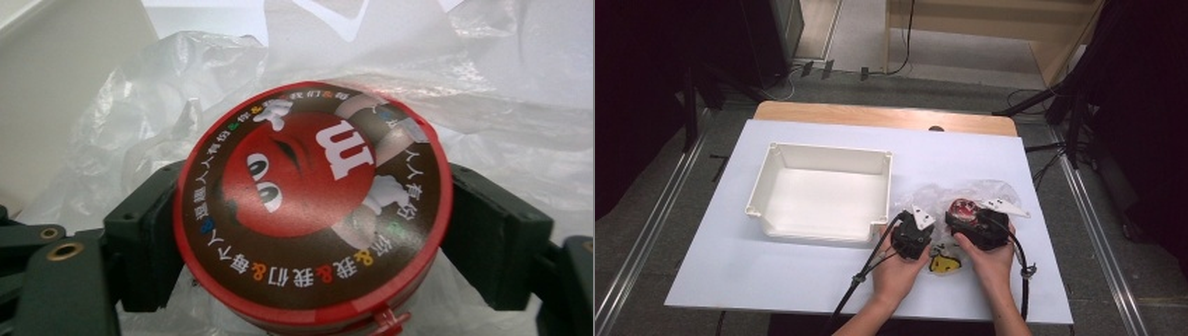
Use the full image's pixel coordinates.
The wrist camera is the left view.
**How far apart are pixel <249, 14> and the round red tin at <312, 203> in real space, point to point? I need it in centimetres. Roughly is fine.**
The estimated distance from the round red tin at <312, 203> to pixel <249, 14> is 25 centimetres.

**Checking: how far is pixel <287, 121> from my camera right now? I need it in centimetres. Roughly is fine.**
The distance from the camera to pixel <287, 121> is 9 centimetres.

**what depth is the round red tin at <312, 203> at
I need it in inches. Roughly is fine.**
From the viewpoint of this photo, the round red tin at <312, 203> is 3 inches away.

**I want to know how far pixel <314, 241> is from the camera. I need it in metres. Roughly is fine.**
Looking through the camera, pixel <314, 241> is about 0.06 metres away.

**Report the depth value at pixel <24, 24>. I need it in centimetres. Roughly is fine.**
In camera coordinates, pixel <24, 24> has a depth of 15 centimetres.

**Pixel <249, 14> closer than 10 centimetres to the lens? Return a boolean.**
False

